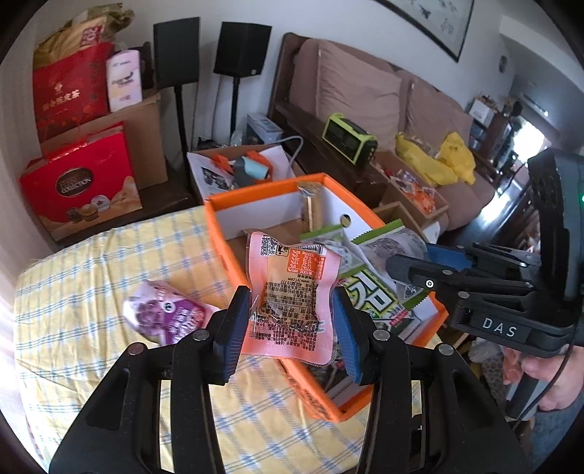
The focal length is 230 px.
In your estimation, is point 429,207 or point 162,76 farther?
point 429,207

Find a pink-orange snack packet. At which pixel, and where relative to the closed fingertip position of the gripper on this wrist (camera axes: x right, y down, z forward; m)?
[292, 299], offset (0.002, 0.000, -0.012)

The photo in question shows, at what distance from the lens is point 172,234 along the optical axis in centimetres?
28.0

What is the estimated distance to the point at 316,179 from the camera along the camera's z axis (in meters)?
0.303

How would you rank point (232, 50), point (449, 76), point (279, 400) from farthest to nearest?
point (449, 76), point (232, 50), point (279, 400)

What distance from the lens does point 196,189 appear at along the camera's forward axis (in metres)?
0.570

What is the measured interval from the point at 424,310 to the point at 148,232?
1.222ft

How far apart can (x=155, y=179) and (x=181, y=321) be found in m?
0.551

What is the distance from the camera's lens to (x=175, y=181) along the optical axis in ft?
2.027

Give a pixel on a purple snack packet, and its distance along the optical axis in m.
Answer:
(161,315), 0.188 m

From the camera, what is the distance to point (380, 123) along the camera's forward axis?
0.865 metres

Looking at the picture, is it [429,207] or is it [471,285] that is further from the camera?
[429,207]

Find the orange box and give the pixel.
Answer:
(223,233)

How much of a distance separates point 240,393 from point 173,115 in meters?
0.907

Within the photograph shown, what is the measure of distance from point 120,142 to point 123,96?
0.162 meters

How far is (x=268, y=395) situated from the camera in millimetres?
177

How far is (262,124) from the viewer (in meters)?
0.851

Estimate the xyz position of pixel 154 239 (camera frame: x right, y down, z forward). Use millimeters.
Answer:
(-184, 6, 269)

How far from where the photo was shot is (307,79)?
0.760m

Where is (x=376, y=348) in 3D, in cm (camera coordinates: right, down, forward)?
(3.1, 4.1, 7.1)

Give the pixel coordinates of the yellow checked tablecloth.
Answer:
(91, 277)
